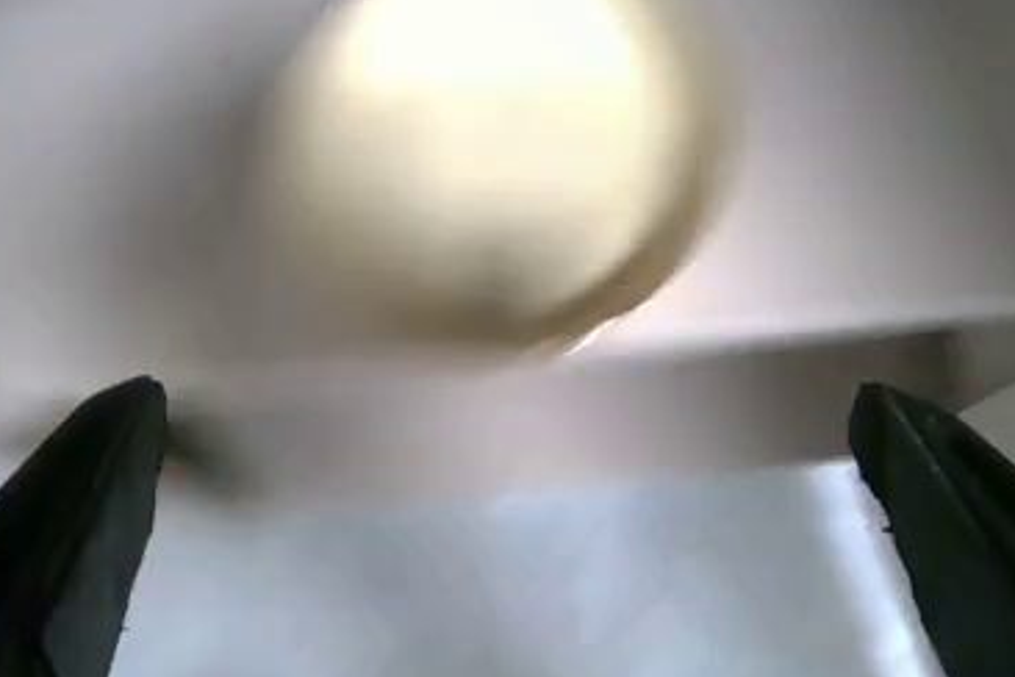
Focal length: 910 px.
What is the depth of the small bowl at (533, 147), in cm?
29.8
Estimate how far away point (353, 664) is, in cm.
70.9
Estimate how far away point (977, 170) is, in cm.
27.6
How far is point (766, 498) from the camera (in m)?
0.680
